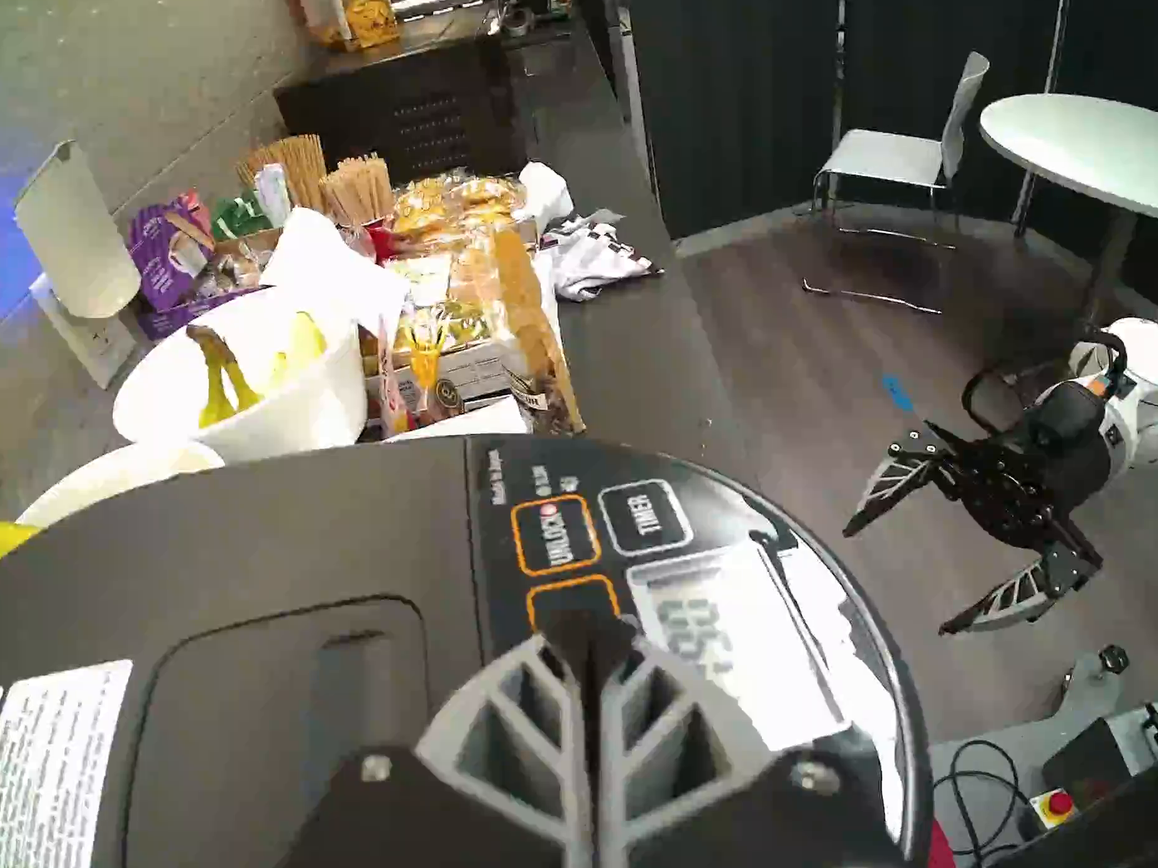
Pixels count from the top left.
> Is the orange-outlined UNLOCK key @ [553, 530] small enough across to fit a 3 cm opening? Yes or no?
Yes.
